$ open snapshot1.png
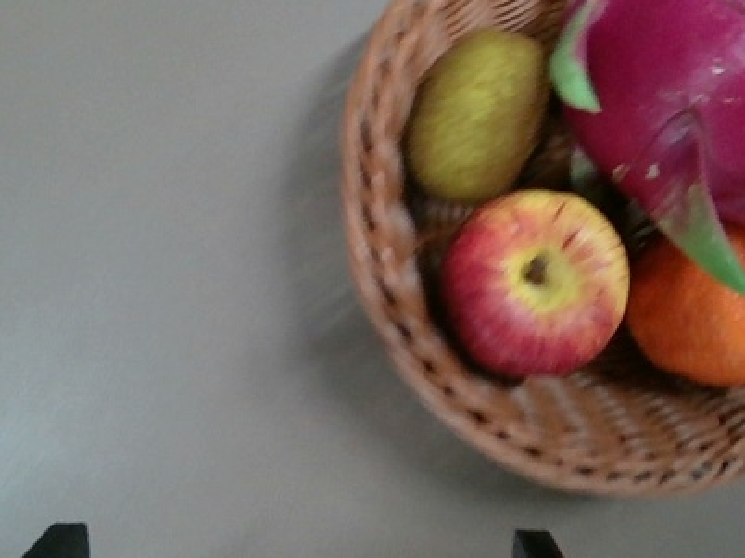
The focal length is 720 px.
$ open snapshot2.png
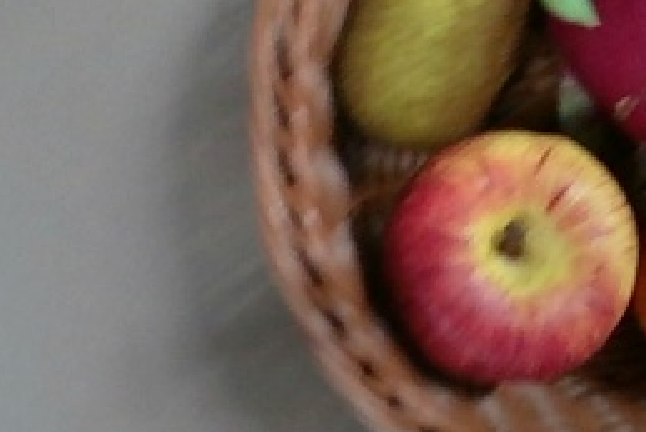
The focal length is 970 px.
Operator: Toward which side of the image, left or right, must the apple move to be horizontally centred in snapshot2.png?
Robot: left
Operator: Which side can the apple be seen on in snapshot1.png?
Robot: right
